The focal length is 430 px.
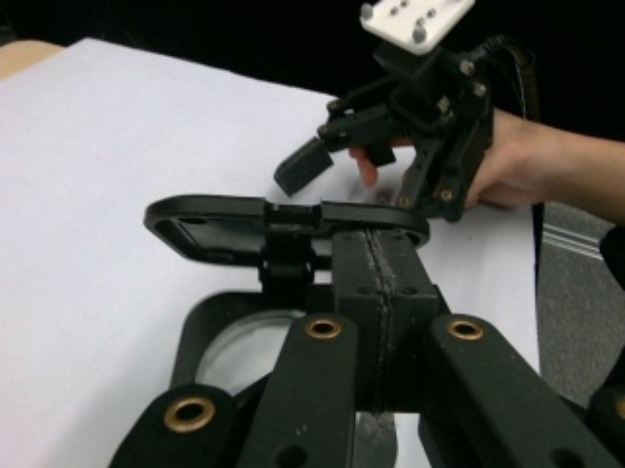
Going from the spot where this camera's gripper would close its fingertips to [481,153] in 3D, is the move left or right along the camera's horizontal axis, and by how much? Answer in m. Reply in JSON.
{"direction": "right", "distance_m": 0.083}

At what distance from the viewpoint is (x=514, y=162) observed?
0.26 meters

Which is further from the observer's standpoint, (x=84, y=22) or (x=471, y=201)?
(x=84, y=22)

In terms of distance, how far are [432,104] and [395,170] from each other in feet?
0.40

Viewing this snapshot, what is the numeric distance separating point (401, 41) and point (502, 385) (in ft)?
0.63

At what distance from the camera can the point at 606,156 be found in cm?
27.9

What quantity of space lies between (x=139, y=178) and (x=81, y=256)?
0.269 ft

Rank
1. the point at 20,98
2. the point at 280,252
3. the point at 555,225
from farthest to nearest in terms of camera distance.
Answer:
the point at 555,225, the point at 20,98, the point at 280,252

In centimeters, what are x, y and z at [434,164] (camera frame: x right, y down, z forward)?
(6.9, -3.9, 23.5)

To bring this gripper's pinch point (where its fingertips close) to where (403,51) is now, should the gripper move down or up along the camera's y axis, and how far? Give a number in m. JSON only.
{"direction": "up", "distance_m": 0.104}

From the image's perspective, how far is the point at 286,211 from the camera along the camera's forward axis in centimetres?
13.1

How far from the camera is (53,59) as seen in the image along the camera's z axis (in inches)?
17.91

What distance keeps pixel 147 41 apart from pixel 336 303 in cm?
167.9

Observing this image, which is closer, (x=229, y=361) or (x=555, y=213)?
(x=229, y=361)

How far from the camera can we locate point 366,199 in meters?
0.34

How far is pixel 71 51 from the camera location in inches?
18.55

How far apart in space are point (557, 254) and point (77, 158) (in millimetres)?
1288

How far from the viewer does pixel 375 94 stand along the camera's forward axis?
0.28 meters

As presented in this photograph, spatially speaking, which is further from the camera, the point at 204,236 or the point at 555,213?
the point at 555,213

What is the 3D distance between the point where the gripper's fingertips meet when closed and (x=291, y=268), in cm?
4.9

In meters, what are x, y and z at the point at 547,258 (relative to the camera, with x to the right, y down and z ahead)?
(0.697, 0.072, 1.221)

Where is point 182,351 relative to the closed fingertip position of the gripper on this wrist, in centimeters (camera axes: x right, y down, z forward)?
(-5.9, 3.3, 3.4)

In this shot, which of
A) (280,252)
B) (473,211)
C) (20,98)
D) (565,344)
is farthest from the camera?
(565,344)

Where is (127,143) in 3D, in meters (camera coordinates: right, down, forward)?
(-0.156, -0.077, 0.366)

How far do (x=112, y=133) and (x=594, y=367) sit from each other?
1127mm

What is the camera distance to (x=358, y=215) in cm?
12.9

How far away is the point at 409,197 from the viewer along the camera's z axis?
0.23 meters
